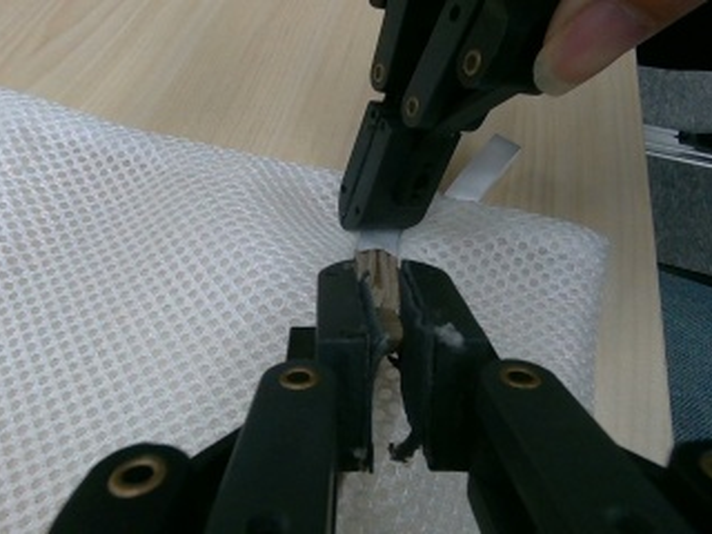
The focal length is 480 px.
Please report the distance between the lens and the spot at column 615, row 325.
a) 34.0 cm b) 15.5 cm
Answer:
b
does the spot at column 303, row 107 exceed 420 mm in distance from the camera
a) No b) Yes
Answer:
a
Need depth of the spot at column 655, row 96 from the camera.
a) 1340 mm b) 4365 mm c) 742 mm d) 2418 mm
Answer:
a
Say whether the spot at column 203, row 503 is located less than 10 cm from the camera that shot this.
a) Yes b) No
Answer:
a
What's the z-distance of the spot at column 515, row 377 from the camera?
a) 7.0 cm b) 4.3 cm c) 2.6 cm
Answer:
a
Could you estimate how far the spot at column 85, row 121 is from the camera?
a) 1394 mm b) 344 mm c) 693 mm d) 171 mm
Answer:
d
